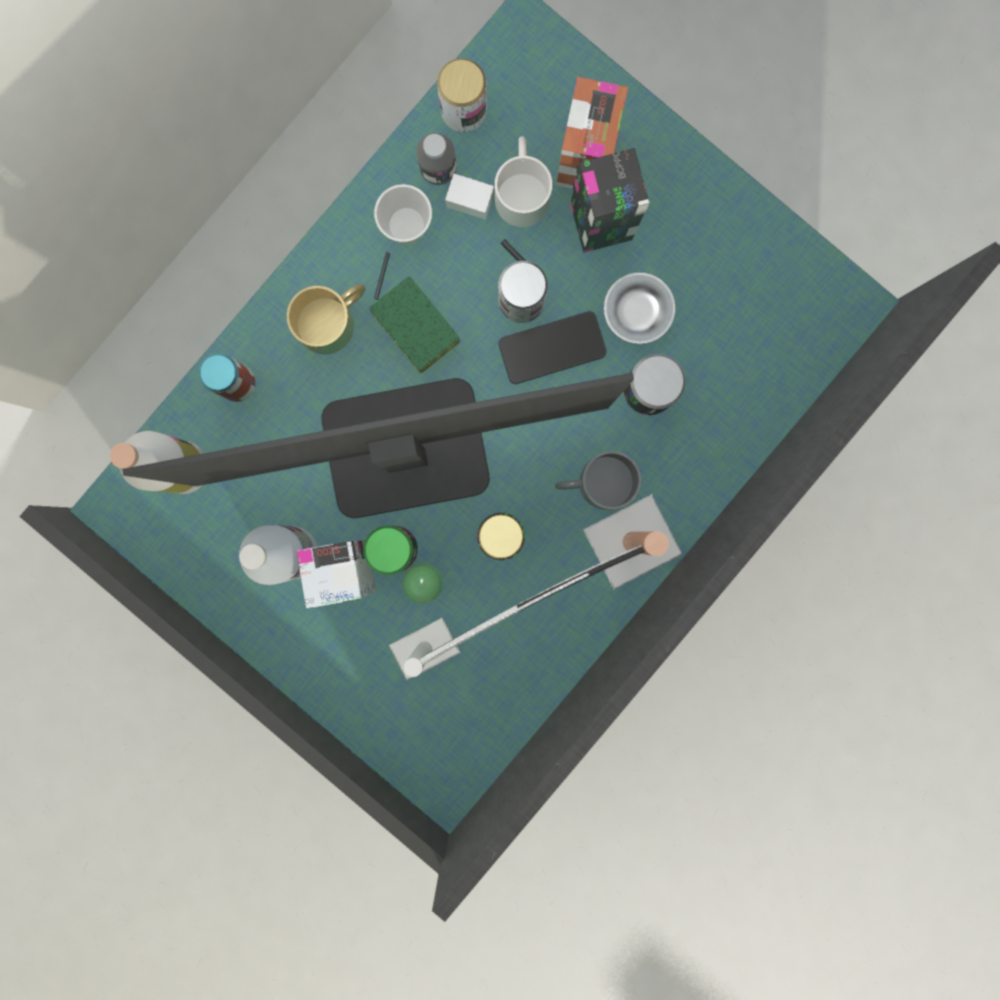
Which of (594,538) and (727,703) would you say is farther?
(727,703)

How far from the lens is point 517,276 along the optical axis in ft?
5.843

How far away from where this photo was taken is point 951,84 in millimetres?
2529

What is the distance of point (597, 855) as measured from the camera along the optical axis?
249.4 centimetres

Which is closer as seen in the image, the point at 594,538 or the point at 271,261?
the point at 594,538

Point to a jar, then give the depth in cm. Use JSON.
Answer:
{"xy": [501, 536], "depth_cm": 174.1}

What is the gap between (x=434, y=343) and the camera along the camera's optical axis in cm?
186.1

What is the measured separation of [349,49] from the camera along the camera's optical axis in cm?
250.9

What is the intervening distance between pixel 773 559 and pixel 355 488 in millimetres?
958

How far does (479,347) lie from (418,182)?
25.2 centimetres

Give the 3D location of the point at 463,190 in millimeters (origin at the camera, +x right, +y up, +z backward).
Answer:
(-51, 432, -1864)

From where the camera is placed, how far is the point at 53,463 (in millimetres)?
2511

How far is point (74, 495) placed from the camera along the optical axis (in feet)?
8.233

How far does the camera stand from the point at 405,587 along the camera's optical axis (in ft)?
6.064

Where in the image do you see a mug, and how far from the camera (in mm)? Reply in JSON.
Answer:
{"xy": [522, 189], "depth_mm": 1902}

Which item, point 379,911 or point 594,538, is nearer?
point 594,538

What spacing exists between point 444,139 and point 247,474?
52.8 cm

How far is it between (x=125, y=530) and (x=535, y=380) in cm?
62.0

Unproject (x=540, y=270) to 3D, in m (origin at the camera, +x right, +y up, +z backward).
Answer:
(0.054, 0.306, -1.782)
